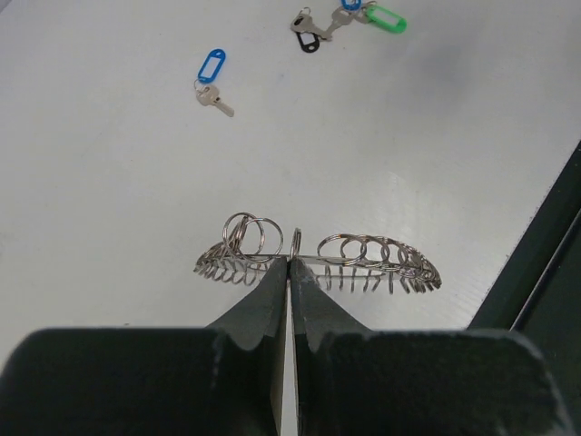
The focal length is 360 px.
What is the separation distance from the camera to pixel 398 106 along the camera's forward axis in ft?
1.25

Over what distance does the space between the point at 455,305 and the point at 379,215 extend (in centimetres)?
10.9

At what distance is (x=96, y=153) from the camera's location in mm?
414

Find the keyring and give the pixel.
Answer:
(320, 260)

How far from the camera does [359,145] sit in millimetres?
376

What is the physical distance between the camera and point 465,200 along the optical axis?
0.35 meters

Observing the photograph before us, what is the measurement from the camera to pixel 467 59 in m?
0.38

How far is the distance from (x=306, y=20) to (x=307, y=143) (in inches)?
6.14

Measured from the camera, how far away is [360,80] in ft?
1.29

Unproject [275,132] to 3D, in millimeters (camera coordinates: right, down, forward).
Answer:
(-19, -100, 392)

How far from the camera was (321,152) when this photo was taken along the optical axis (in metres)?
0.38

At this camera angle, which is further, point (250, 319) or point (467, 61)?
point (467, 61)

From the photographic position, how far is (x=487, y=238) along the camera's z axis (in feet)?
1.11

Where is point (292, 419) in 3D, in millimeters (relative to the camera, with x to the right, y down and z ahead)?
(0, 39, 70)

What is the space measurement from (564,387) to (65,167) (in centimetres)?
55.0

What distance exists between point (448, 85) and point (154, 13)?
371 millimetres

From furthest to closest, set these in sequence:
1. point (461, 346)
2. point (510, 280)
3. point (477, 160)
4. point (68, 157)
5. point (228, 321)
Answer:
point (68, 157) → point (477, 160) → point (510, 280) → point (228, 321) → point (461, 346)

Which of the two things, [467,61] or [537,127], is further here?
[467,61]
